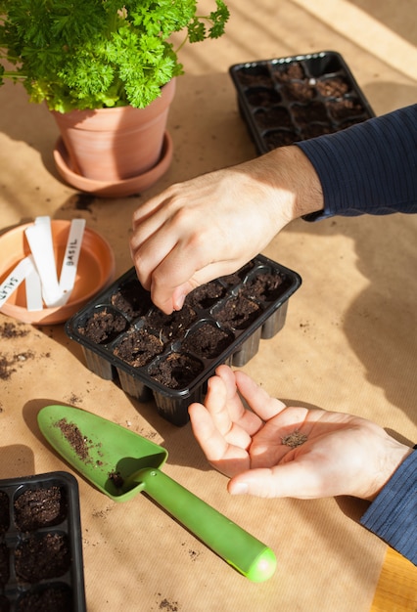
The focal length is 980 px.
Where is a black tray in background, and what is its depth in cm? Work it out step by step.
Position in the image: (298, 98)
Opposite edges: (238, 101), (363, 94)
Apparent span = √((363 − 238)² + (101 − 94)²) = 125 px
Actual span ≈ 14.9 cm
Distance = focal length × actual span / apparent span = 980 × 14.9 / 125 = 116.8 cm
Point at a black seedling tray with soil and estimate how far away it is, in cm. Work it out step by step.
Position in the image: (181, 333)
Opposite edges: (87, 361), (297, 288)
Apparent span = √((297 − 87)² + (361 − 288)²) = 222 px
Actual span ≈ 20.8 cm
Distance = focal length × actual span / apparent span = 980 × 20.8 / 222 = 91.8 cm
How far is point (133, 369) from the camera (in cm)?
88.2
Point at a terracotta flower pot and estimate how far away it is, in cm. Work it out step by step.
Position in the image: (115, 139)
Opposite edges: (59, 168), (165, 123)
Apparent span = √((165 − 59)² + (168 − 123)²) = 115 px
Actual span ≈ 12.1 cm
Distance = focal length × actual span / apparent span = 980 × 12.1 / 115 = 103.1 cm
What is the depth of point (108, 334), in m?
0.921
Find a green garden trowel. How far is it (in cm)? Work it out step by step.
Position in the image: (139, 473)
Opposite edges: (43, 409), (274, 569)
Apparent span = √((274 − 43)² + (569 − 409)²) = 281 px
Actual span ≈ 24.7 cm
Distance = focal length × actual span / apparent span = 980 × 24.7 / 281 = 86.1 cm
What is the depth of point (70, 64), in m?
0.902
